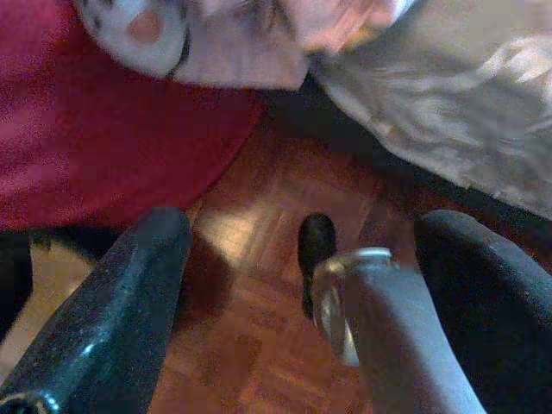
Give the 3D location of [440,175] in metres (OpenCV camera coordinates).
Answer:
(0.220, -0.041, 0.450)

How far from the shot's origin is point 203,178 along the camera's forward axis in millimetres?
570

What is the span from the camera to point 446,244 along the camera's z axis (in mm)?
85

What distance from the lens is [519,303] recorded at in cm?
6.2

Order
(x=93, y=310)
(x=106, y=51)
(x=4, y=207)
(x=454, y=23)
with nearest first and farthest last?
(x=93, y=310), (x=454, y=23), (x=106, y=51), (x=4, y=207)

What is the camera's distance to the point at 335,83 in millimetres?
377

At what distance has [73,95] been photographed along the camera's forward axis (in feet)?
0.958

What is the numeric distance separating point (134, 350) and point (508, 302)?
0.233 feet

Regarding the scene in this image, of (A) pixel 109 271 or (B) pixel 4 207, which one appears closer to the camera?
(A) pixel 109 271

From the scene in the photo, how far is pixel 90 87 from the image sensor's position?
301mm

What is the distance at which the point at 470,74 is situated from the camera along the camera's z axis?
262mm

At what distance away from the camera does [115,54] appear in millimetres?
291

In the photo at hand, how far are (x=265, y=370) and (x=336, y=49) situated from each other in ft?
1.950

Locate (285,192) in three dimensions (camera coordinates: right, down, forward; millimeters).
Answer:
(22, -27, 659)

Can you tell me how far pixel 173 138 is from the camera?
1.445ft

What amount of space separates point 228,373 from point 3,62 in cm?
60.0

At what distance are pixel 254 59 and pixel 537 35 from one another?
0.224 meters

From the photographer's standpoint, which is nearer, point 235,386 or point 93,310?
point 93,310

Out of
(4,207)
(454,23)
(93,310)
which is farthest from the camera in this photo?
(4,207)

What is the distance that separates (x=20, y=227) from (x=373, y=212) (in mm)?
536

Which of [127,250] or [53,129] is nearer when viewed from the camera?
[127,250]

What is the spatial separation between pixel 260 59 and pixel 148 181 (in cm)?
22.6

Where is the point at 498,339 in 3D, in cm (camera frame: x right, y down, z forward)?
(4.5, 2.6, 6.7)
